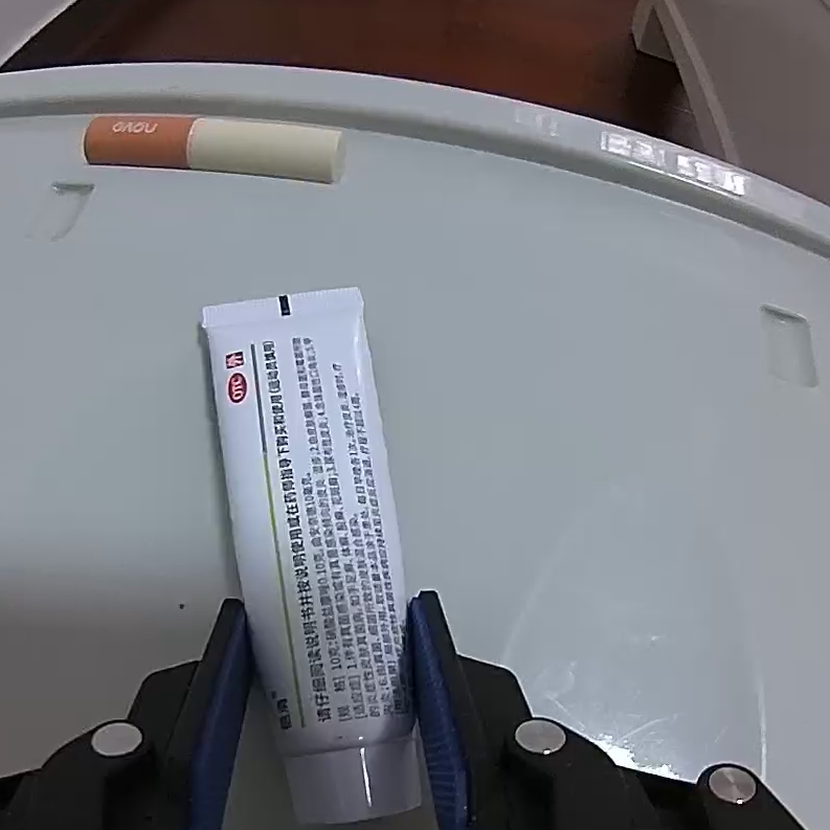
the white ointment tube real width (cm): 3.1
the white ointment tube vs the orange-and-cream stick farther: orange-and-cream stick
